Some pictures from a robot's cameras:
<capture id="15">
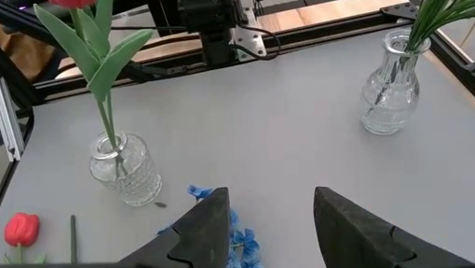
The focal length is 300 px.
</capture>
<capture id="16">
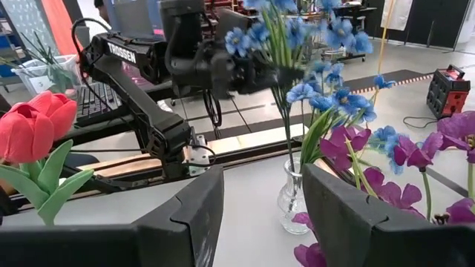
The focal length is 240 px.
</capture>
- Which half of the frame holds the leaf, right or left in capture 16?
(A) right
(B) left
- B
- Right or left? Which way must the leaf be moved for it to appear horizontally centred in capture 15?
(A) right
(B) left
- A
